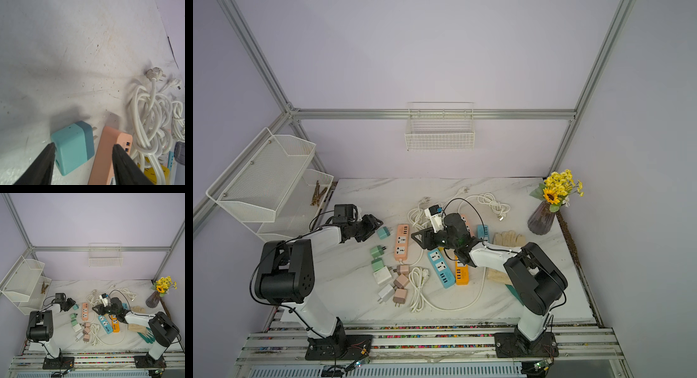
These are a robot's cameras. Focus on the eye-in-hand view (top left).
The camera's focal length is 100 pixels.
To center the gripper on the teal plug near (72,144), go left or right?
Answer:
left
